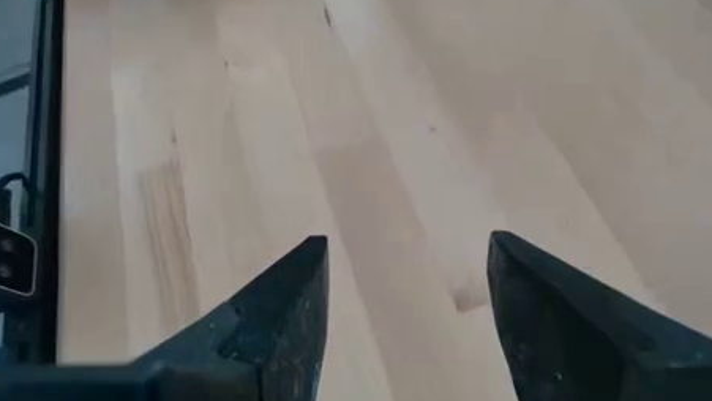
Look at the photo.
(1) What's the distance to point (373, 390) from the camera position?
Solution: ~27.1 centimetres
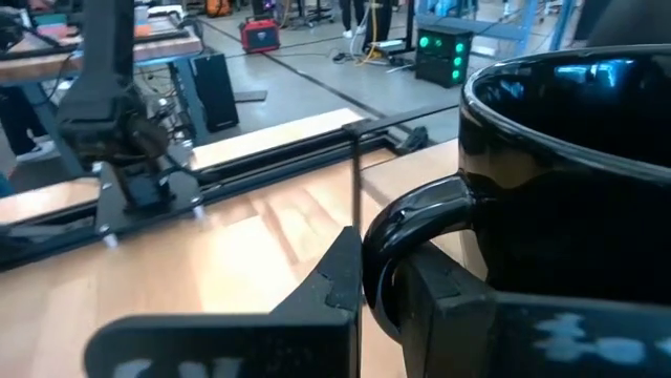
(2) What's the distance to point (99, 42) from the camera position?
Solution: ~37.1 centimetres
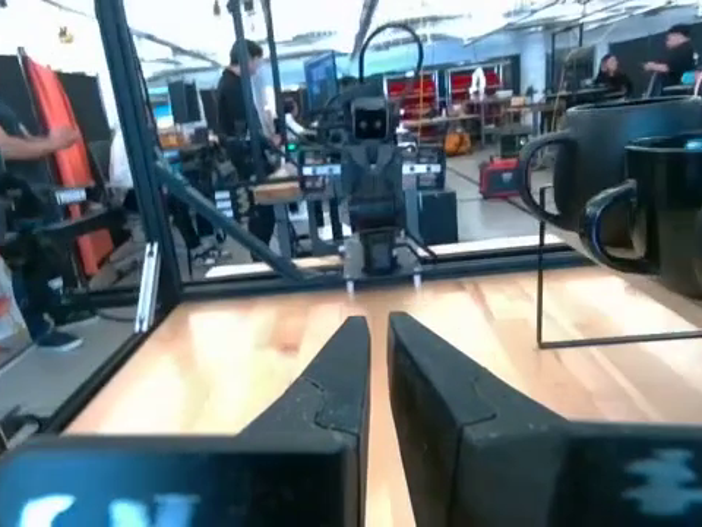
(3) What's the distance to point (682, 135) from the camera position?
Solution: ~34.0 centimetres
